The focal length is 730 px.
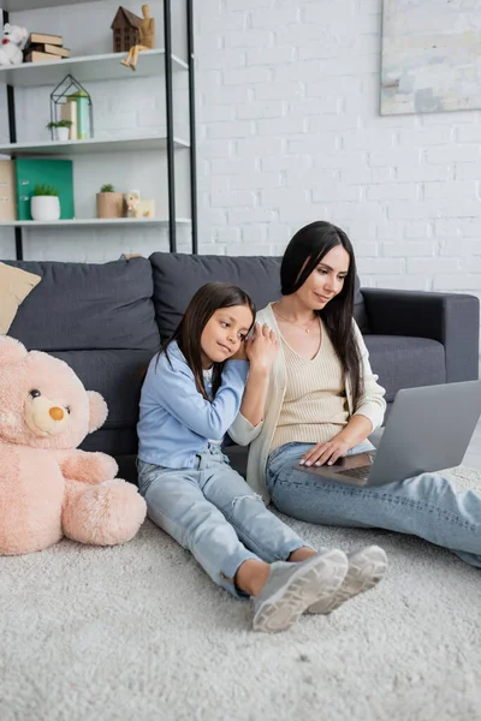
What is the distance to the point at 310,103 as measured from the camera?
3.55 m

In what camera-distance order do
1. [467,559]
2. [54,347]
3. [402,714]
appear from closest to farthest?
1. [402,714]
2. [467,559]
3. [54,347]

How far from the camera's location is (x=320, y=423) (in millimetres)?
1689

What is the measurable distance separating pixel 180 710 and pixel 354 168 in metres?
2.97

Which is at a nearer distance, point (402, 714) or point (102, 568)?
point (402, 714)

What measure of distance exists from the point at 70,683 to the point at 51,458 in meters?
0.62

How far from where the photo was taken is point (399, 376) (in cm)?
246

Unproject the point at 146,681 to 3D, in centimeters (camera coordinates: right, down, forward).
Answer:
(-14, 46, 106)

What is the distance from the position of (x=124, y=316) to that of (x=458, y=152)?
1911 mm

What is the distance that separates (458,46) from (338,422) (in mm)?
2372

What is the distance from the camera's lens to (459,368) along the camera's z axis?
2.69m

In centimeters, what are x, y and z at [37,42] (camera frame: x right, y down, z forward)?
(-97, -153, 353)

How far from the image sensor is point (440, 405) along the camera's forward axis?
140 cm

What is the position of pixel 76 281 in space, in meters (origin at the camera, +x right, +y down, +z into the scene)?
(-0.53, -0.25, 2.36)

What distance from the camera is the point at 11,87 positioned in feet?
12.6

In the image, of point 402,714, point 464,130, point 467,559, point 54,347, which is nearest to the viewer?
point 402,714

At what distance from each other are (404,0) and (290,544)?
9.49ft

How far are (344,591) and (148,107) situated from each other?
311cm

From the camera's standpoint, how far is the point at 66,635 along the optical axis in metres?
1.20

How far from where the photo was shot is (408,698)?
3.33 ft

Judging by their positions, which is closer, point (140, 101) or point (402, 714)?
point (402, 714)

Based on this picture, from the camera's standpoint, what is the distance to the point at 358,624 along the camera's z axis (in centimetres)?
122
